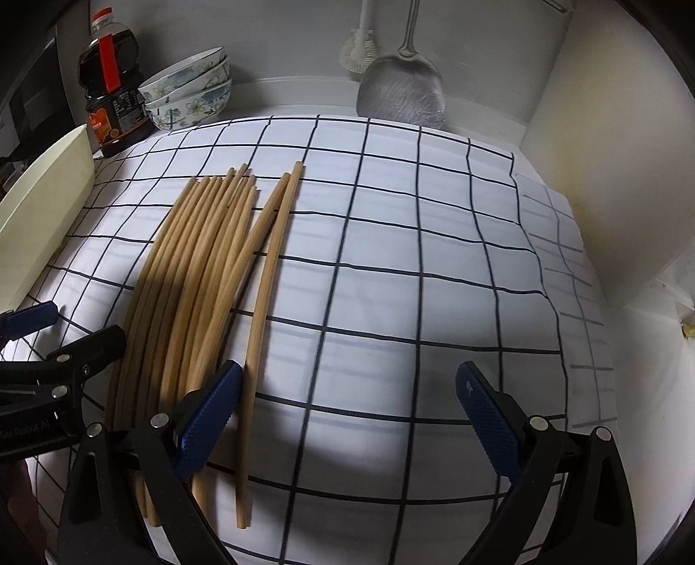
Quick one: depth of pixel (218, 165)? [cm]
Approximately 19.6 cm
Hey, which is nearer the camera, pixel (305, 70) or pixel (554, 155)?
Pixel (554, 155)
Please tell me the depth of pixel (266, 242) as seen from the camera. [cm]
Approximately 15.6 cm
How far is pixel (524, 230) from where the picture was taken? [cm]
Approximately 18.4 cm
